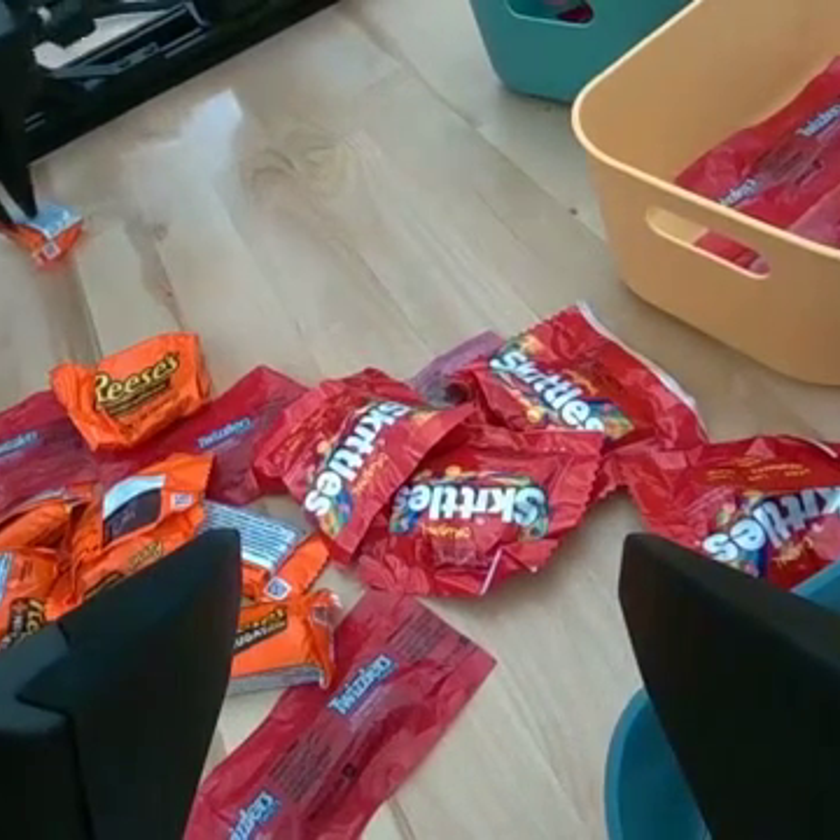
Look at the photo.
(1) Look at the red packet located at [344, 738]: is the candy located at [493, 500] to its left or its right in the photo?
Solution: right
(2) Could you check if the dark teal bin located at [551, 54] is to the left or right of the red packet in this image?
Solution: right
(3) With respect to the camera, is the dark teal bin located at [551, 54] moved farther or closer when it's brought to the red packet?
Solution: closer
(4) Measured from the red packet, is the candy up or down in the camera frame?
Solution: up
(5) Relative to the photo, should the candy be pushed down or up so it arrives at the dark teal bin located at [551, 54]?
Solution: up
